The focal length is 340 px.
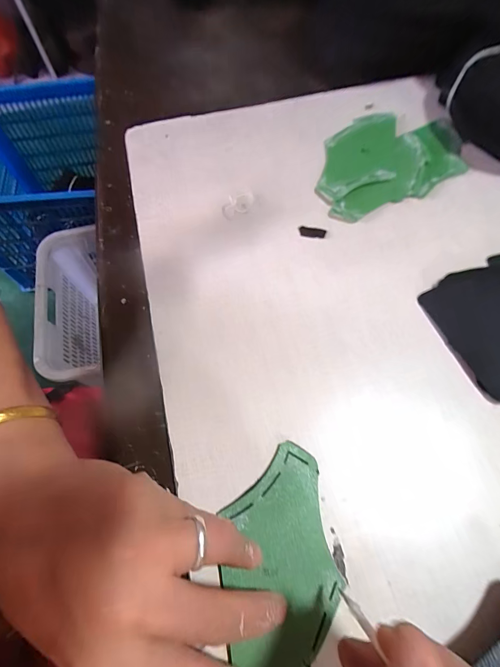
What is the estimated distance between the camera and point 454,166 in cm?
32.1

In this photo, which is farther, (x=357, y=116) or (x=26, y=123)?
(x=26, y=123)

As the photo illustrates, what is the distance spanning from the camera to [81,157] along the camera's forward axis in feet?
4.086

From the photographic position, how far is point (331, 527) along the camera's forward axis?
0.668 ft

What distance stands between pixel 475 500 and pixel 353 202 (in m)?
0.248

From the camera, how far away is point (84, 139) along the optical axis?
1198 mm

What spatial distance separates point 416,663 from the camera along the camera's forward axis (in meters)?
0.108

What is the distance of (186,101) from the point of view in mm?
527

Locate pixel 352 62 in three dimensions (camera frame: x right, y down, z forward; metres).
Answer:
(0.111, -0.293, 0.363)

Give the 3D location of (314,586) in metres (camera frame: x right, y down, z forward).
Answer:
(0.036, 0.141, 0.188)

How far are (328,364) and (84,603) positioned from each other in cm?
19.0

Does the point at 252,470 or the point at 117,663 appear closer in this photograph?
the point at 117,663

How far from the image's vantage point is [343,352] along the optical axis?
0.253m

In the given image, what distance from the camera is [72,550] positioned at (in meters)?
0.140

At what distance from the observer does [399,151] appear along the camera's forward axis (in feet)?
1.070

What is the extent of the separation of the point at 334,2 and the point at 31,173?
1.353 m

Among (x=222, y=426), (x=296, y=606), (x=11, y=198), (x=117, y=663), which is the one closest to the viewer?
(x=117, y=663)

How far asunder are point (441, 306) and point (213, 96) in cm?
41.9

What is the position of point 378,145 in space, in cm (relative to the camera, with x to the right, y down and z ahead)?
(12.7, -18.6, 33.1)

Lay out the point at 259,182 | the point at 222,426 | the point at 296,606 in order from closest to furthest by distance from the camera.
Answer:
1. the point at 296,606
2. the point at 222,426
3. the point at 259,182

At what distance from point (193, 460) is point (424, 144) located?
0.359 meters

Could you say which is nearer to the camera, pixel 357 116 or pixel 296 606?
pixel 296 606

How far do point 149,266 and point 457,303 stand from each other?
0.819 ft
